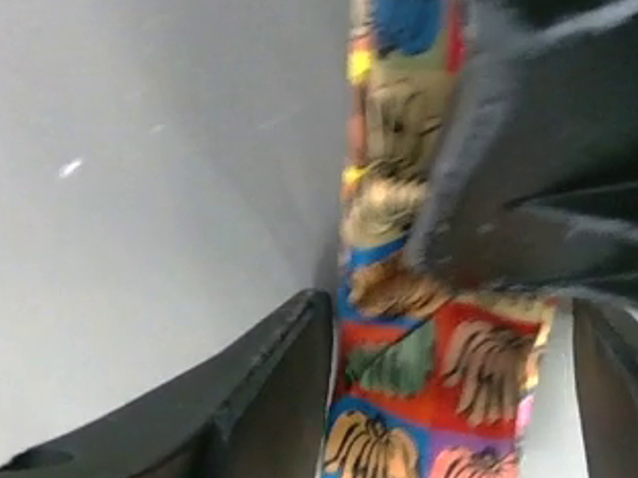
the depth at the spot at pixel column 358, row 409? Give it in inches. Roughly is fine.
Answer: 6 inches
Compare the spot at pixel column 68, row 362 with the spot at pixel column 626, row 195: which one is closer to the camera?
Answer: The spot at pixel column 626, row 195
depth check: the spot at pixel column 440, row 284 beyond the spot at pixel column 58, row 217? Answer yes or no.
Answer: No
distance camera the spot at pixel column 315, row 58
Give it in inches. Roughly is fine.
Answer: 5 inches
